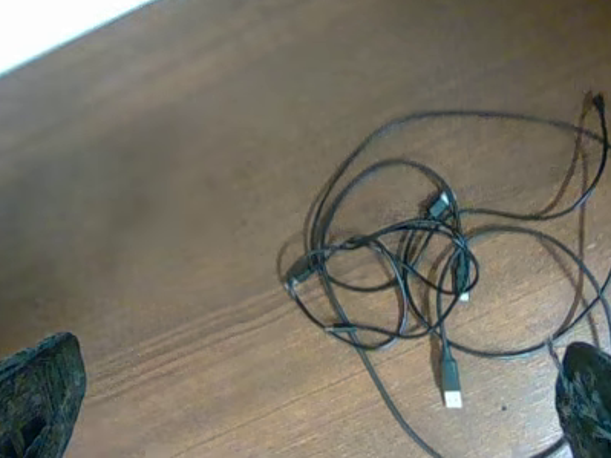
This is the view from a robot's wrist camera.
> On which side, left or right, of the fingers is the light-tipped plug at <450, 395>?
Right
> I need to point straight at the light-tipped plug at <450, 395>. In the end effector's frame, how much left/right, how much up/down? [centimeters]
Right: 10.2 cm / down: 26.0 cm
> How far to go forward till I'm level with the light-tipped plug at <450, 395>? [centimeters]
22.6 cm
